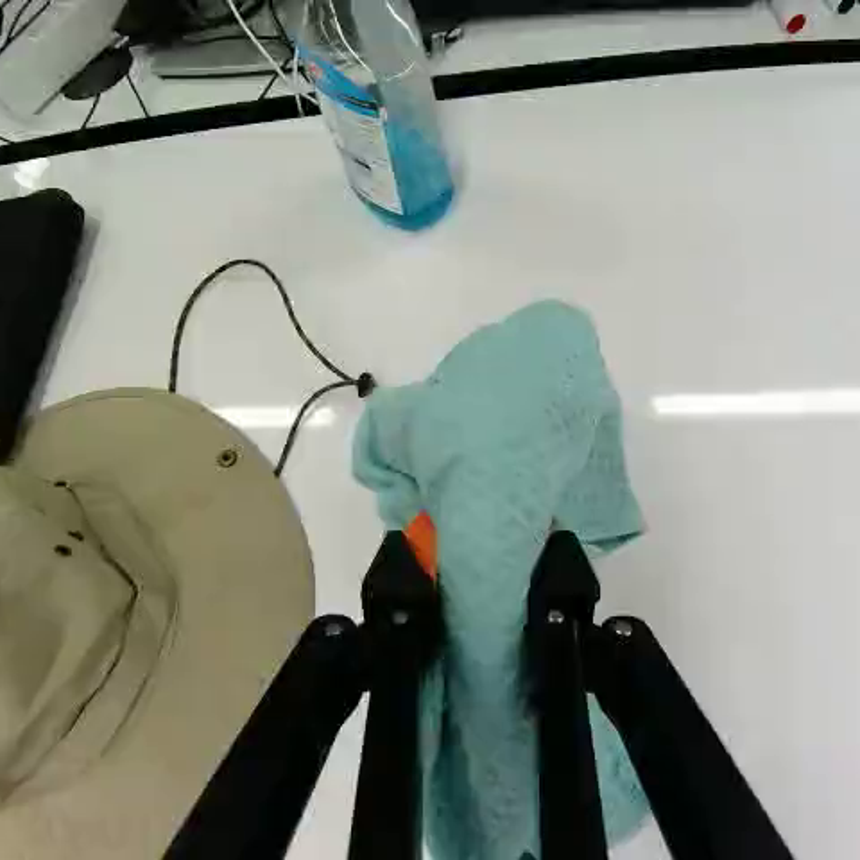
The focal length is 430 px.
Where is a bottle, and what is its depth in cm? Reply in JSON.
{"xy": [361, 45], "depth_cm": 24.4}
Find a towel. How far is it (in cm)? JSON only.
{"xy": [500, 447], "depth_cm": 11.2}
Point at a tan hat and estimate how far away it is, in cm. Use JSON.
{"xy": [103, 599], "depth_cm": 22.2}
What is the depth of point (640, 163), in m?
0.355
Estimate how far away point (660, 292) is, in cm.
31.5
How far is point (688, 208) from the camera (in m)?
0.337
